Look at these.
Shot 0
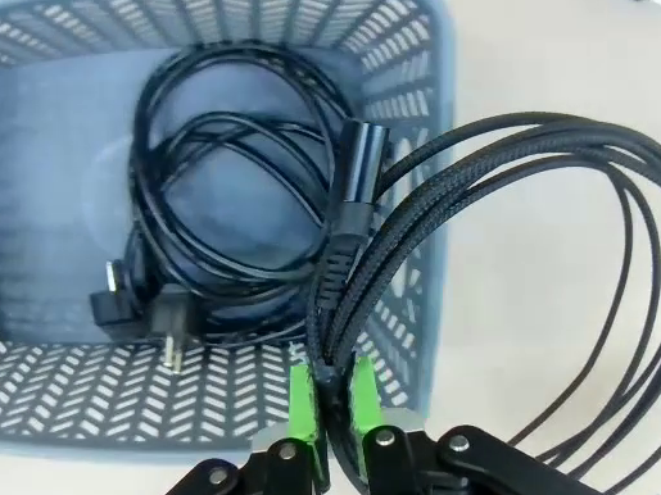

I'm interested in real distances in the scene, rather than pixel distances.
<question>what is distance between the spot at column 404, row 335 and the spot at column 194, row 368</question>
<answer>around 13.8 centimetres</answer>
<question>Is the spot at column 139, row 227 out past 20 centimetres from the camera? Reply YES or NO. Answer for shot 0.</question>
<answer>YES</answer>
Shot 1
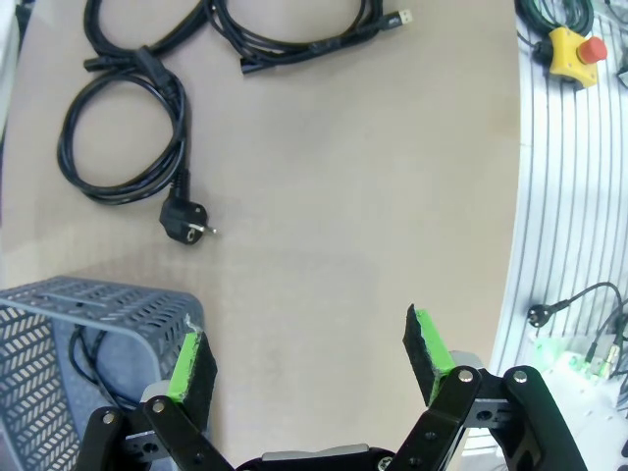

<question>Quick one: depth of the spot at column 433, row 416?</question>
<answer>around 7.9 centimetres</answer>
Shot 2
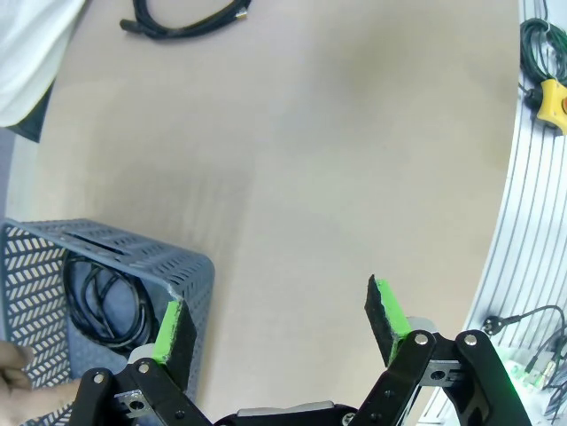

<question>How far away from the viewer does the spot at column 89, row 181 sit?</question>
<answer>around 34.6 centimetres</answer>
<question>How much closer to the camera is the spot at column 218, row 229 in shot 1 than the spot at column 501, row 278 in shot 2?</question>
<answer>14.2 centimetres</answer>
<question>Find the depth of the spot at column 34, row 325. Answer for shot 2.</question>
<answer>around 29.3 centimetres</answer>
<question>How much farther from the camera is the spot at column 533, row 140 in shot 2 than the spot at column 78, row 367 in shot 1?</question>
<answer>10.5 centimetres</answer>
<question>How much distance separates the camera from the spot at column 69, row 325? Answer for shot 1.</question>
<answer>around 33.6 centimetres</answer>
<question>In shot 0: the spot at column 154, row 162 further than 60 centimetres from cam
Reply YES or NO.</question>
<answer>NO</answer>
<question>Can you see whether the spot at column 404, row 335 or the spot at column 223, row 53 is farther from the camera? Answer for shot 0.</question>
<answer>the spot at column 223, row 53</answer>
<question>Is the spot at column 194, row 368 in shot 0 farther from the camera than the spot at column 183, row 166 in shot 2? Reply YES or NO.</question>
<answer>NO</answer>
